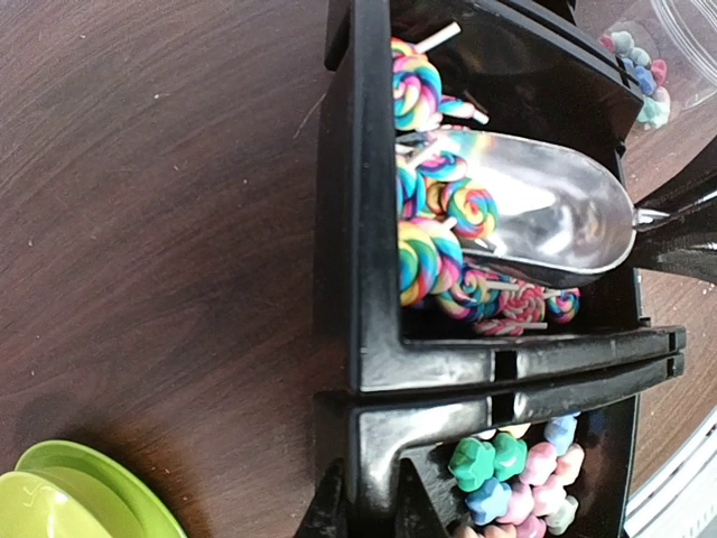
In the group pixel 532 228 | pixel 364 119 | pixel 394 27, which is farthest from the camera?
pixel 532 228

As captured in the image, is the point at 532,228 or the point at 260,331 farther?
the point at 260,331

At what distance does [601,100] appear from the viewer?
0.456 feet

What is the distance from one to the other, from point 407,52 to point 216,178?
12.9 cm

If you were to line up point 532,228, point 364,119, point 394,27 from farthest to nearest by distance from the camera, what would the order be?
point 532,228 > point 394,27 > point 364,119

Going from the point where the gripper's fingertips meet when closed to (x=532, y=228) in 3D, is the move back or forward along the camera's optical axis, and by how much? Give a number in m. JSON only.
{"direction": "forward", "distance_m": 0.052}

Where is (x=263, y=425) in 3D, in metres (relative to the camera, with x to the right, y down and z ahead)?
(-0.057, 0.079, 0.191)

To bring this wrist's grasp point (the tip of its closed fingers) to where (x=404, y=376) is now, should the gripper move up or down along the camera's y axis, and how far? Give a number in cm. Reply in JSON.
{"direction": "up", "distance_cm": 3.4}

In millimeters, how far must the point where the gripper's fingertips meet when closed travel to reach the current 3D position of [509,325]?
95

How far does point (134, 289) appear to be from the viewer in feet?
0.617

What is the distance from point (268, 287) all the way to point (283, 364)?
0.042 metres

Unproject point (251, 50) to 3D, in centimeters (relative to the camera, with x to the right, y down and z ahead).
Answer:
(-7.4, -14.6, 20.2)

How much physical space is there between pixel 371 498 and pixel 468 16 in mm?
145

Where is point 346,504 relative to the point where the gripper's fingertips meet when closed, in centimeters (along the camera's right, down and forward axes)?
(-0.6, -0.5, -2.2)

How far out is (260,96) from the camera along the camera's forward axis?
0.659 ft

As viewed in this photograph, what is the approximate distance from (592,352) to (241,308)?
16.6 cm

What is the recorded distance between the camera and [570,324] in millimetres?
186

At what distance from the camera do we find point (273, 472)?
0.624 feet

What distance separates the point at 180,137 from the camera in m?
0.195

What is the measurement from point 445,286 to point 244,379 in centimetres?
12.5

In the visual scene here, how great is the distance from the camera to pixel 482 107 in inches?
6.12

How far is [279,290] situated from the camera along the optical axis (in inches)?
7.73

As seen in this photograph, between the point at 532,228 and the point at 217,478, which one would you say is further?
the point at 217,478

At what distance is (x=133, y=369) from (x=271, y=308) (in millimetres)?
92

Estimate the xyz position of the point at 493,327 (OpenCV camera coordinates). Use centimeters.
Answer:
(5.3, 2.0, 15.2)

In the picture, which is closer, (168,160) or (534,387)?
(534,387)

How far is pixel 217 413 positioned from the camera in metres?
0.189
